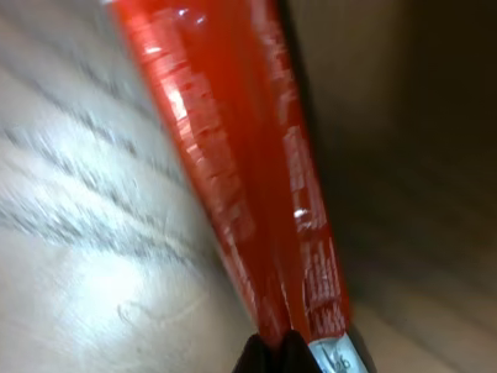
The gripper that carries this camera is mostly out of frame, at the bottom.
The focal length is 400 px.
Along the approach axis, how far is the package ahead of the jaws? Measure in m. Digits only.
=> 0.010
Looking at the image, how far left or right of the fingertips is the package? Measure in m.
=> left by 0.011
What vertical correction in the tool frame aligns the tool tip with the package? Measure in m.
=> up by 0.070
